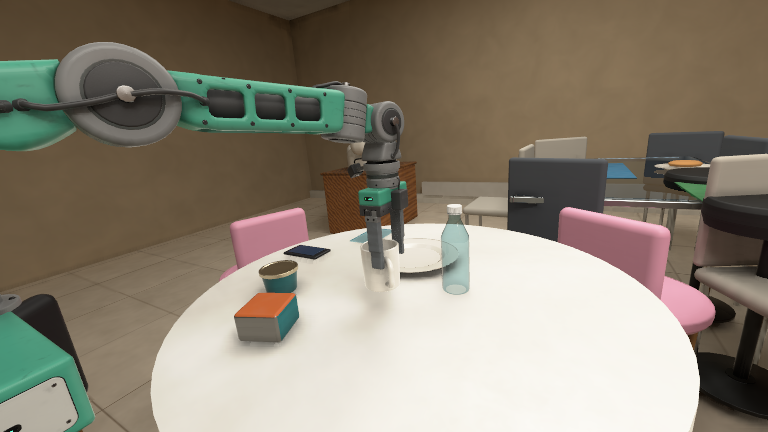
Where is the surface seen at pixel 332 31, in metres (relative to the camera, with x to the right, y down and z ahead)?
(-0.803, -2.875, 5.002)

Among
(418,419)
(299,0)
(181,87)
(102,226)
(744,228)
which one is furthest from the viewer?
(299,0)

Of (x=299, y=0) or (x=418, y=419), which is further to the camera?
(x=299, y=0)

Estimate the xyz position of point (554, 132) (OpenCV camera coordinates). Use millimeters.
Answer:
(2056, -1007, 3870)

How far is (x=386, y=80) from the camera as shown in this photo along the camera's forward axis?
476.7cm

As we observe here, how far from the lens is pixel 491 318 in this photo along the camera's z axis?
24.57 inches

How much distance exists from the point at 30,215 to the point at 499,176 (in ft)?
16.400

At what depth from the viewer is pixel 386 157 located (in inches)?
22.79

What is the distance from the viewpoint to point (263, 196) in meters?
5.125

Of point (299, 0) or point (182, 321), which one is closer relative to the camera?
point (182, 321)

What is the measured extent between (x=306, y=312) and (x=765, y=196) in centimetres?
156.7

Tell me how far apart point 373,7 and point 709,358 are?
505.2 cm

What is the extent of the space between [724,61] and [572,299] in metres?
4.032

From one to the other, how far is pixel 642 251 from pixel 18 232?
4.453 metres

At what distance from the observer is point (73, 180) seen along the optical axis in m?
3.158

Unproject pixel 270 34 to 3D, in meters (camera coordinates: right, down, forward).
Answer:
(-1.784, -2.853, 5.045)

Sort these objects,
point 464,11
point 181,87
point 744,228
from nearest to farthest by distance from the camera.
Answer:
point 181,87
point 744,228
point 464,11

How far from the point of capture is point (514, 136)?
4.101 metres

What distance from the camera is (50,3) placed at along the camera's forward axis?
294.5cm

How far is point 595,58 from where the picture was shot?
350.0 cm

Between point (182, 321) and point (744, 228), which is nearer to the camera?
point (182, 321)

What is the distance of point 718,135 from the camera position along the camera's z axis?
2.269 metres

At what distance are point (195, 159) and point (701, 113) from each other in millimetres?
5702
